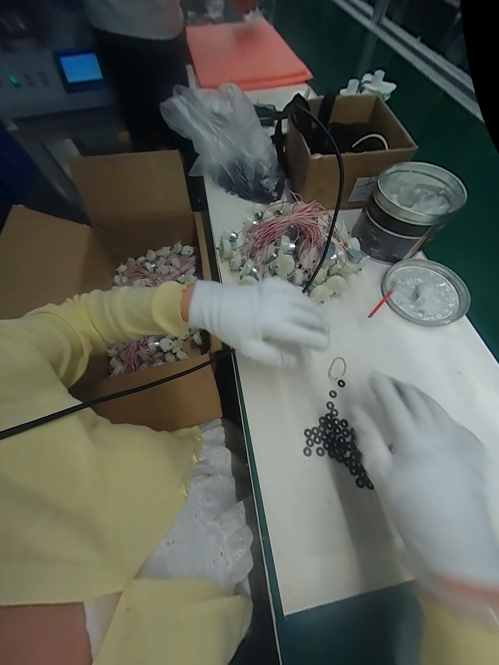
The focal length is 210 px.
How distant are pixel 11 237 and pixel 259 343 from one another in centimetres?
82.9

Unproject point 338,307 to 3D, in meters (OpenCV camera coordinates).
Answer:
(0.151, -0.042, 0.363)

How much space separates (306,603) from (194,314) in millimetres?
327

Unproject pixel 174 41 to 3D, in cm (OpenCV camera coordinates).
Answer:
(-29.2, -113.3, 83.1)

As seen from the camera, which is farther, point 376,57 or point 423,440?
point 376,57

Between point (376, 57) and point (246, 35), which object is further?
point (376, 57)

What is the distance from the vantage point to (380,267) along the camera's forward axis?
38.6 cm

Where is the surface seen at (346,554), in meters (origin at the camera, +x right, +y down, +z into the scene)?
(0.108, 0.246, 0.237)

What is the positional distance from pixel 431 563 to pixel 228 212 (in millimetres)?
605

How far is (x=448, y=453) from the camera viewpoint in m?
0.183

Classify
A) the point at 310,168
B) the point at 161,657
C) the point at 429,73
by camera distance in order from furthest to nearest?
the point at 429,73
the point at 310,168
the point at 161,657

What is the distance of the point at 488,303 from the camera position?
0.398 metres

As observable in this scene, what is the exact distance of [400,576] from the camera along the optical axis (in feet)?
0.729

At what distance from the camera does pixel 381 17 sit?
2.959 feet

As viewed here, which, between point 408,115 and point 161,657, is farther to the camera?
point 408,115

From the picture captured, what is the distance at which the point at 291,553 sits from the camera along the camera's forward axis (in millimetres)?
239

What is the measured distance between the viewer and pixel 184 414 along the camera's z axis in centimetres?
45.3

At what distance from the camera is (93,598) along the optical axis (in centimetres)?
13.3

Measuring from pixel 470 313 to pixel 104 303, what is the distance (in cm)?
63.7

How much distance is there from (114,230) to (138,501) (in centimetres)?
62.0

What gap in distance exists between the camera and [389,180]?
386 millimetres

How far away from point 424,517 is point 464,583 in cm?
3.5

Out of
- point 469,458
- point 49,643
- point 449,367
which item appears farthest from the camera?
point 449,367
